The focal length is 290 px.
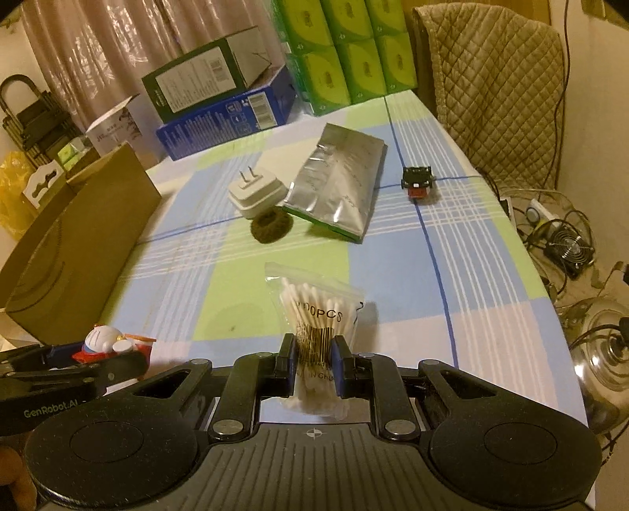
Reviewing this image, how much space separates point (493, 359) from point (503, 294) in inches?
2.19

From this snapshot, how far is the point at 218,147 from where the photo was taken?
53.4cm

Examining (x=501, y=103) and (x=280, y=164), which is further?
(x=501, y=103)

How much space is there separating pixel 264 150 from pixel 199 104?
0.612ft

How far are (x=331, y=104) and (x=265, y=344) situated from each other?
0.464m

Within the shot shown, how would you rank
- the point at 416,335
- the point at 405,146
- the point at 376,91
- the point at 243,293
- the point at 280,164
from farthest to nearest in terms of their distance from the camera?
the point at 376,91 → the point at 280,164 → the point at 405,146 → the point at 243,293 → the point at 416,335

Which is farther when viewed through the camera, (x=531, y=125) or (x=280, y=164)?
(x=531, y=125)

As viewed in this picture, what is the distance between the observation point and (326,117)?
0.488 m

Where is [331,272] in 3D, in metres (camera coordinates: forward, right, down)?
(0.260, 0.015, 0.000)

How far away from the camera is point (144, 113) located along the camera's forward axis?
1.757 feet

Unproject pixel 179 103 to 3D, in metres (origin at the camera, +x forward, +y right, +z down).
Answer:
(0.469, -0.267, -0.335)

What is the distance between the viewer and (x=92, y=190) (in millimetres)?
309

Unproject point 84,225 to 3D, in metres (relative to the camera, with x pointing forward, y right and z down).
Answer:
(0.296, -0.301, -0.062)

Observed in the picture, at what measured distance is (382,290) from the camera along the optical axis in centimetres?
23.3

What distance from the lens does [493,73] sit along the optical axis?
46.4cm

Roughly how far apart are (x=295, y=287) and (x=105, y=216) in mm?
351

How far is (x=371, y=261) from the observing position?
0.255 meters

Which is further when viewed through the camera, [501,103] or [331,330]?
[501,103]

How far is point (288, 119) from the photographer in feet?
1.730

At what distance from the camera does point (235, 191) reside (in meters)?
0.346

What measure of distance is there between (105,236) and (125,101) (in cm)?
41.3

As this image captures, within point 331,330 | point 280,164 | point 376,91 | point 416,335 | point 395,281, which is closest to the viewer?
point 331,330

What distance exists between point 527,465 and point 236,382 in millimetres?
75
